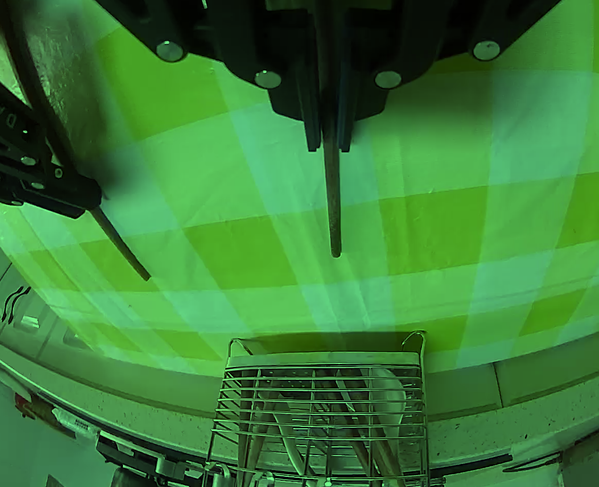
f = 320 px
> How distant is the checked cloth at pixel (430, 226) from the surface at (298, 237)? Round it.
7 centimetres
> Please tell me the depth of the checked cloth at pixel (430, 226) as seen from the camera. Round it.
16 centimetres
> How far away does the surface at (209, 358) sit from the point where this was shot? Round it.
31 centimetres
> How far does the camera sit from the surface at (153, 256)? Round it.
20 centimetres
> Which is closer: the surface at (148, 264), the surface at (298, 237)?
The surface at (298, 237)
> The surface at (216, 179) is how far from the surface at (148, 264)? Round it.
10 centimetres
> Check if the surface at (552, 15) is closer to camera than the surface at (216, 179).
Yep
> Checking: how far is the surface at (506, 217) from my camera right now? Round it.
15 centimetres
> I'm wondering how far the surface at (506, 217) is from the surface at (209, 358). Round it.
30 centimetres
